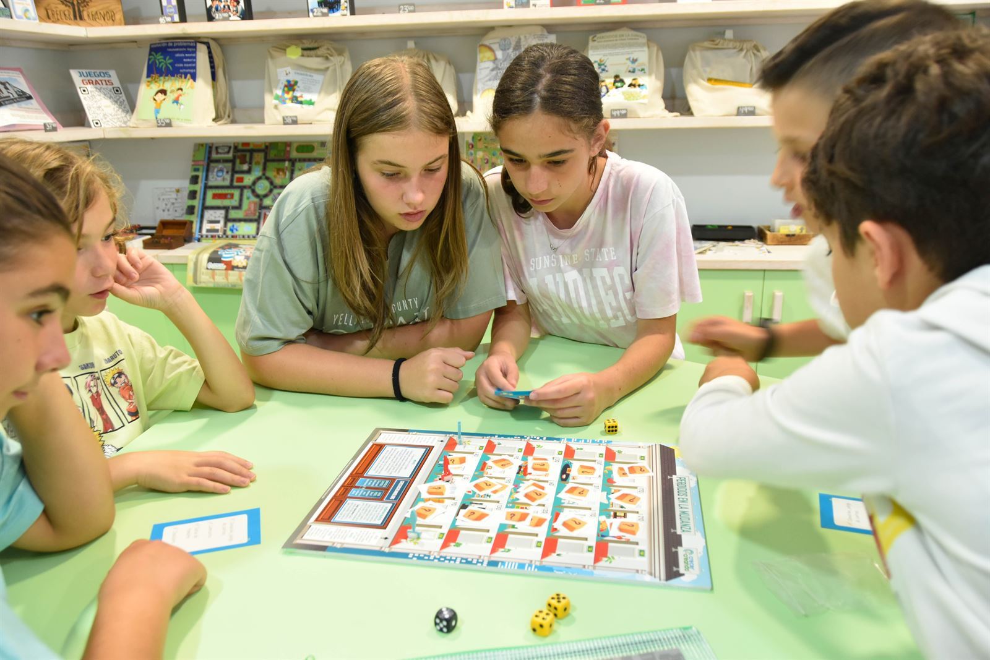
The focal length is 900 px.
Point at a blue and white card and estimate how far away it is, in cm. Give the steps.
Position in the image: (212, 531)
Opposite edges: (151, 537), (260, 526)
Apparent span = sqrt((260 - 151)^2 + (537 - 526)^2) = 110 px
Actual span: about 10.5 cm
Distance from the camera = focal length * actual span / apparent span = 900 * 10.5 / 110 = 85.9 cm
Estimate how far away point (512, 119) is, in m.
1.12
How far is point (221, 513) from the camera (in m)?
0.89
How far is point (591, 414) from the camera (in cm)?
104.7
